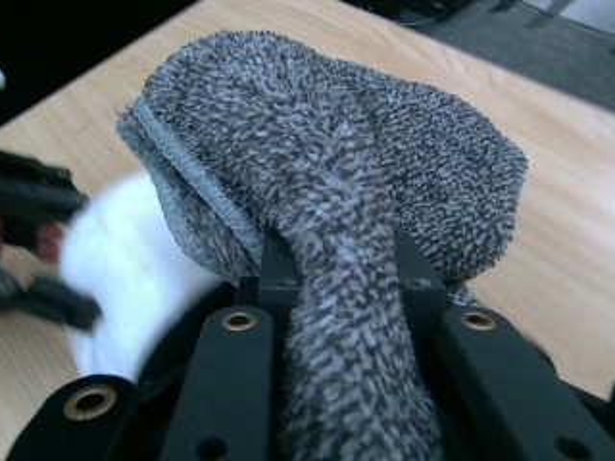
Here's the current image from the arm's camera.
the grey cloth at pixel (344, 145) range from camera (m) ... 0.095
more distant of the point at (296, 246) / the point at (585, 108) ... point at (585, 108)
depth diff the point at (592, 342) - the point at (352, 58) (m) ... -0.153
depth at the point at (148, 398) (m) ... 0.065
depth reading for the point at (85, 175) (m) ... 0.349
